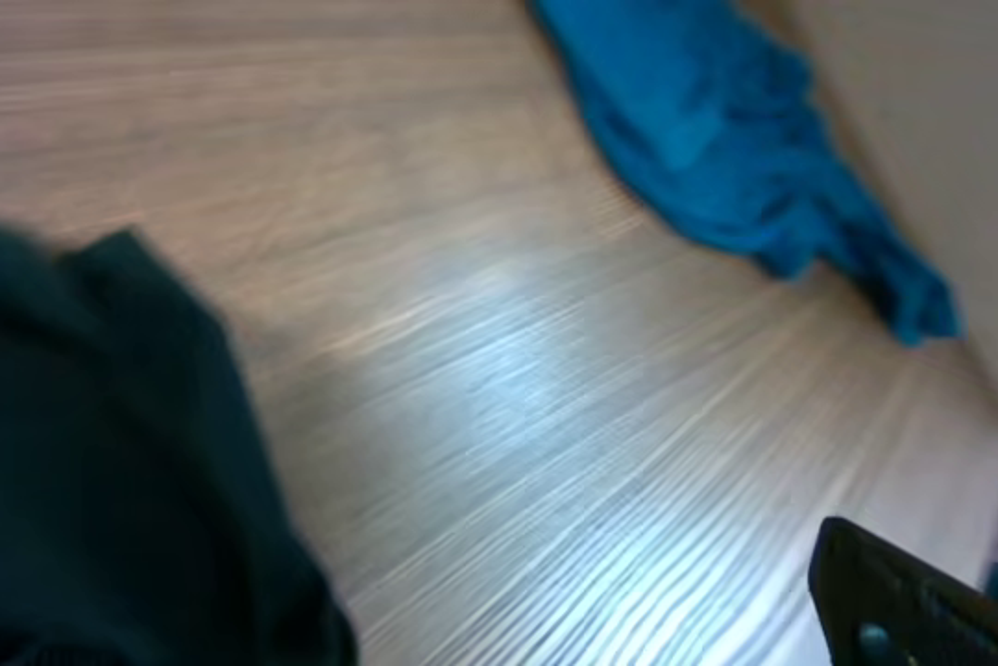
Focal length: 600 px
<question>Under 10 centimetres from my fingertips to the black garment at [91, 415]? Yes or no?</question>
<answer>No</answer>
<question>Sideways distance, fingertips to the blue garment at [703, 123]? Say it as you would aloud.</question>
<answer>Thirteen centimetres right</answer>
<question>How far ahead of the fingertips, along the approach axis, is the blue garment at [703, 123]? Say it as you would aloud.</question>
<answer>Thirty-eight centimetres</answer>
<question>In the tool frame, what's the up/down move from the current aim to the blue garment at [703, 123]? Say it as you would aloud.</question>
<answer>Two centimetres up</answer>
